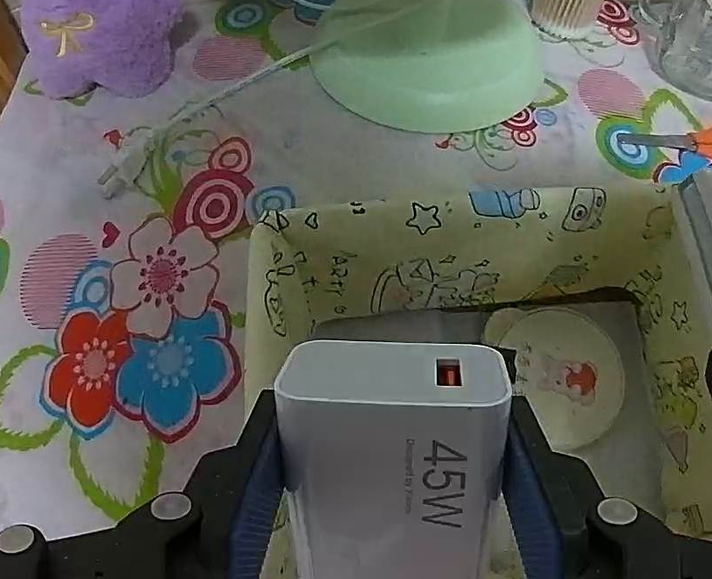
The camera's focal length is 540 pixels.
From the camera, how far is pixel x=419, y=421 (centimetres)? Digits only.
9.8
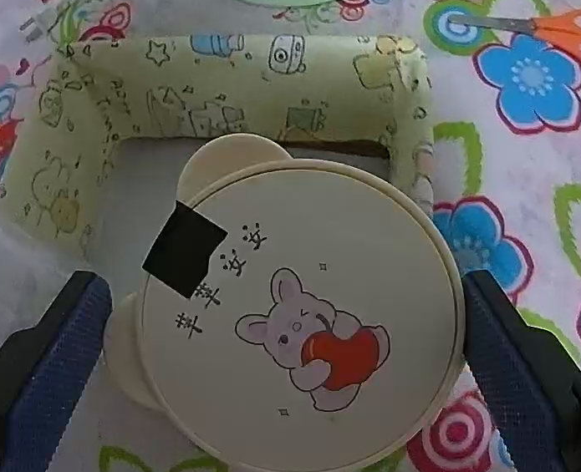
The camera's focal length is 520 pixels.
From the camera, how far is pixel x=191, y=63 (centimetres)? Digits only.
24.1
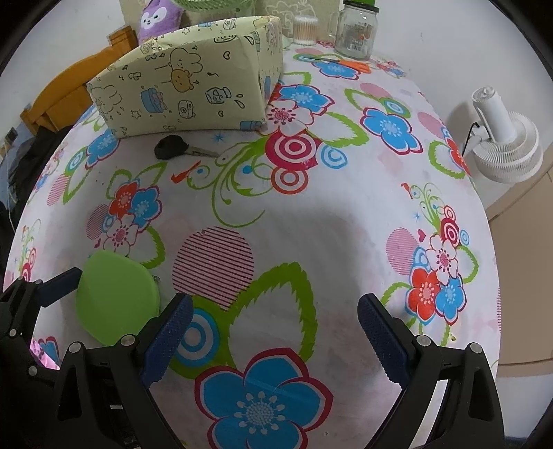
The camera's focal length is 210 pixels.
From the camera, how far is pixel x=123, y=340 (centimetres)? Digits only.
6.3
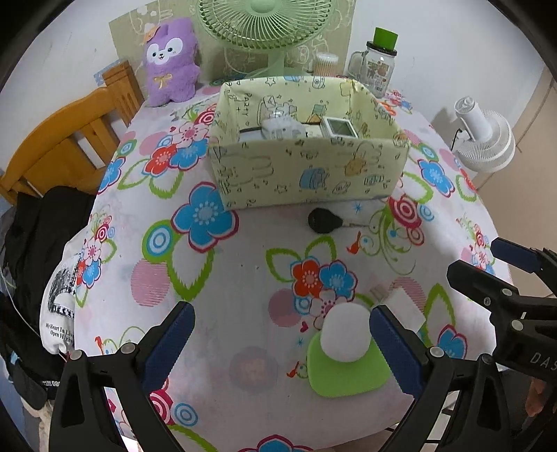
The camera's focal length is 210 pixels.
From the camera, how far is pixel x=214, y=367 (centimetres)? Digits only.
17.4
